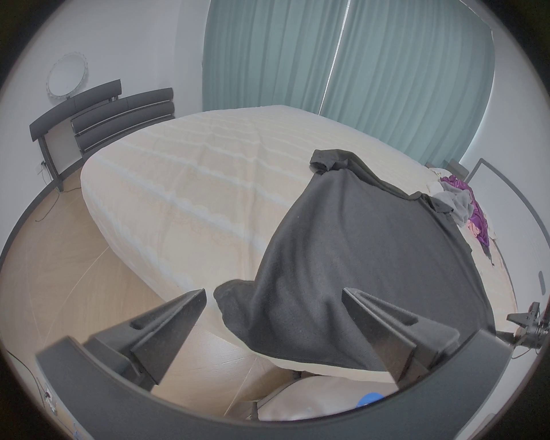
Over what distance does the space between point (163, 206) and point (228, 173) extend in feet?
0.364

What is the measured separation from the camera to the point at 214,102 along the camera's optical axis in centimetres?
163.2

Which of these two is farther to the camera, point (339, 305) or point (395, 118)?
point (395, 118)

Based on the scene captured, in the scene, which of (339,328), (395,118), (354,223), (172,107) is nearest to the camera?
(339,328)

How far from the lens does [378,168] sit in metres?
0.406

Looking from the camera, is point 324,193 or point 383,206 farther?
point 383,206

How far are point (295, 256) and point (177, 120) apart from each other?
1.956ft

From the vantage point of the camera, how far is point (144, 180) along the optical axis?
0.185 m

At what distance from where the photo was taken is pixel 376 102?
3.310ft

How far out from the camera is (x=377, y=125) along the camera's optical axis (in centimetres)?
114.7

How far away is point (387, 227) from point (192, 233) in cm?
27.7

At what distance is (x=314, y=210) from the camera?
0.618ft

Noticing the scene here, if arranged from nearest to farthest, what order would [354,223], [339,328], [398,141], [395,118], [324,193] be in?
[339,328] → [354,223] → [324,193] → [395,118] → [398,141]

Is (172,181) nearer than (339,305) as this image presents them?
No

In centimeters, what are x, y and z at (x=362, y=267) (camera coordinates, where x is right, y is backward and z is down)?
(9.8, -14.6, 5.2)

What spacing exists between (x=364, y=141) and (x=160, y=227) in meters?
0.939

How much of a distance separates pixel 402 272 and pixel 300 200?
0.550ft

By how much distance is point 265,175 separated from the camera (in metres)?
0.240

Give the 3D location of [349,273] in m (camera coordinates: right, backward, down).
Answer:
(0.077, -0.139, 0.055)

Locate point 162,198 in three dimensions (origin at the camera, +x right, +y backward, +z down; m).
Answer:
(-0.151, -0.169, -0.028)

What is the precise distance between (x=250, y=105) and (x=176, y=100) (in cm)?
96.2

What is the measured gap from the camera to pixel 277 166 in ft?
0.876

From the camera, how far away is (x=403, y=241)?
0.189m
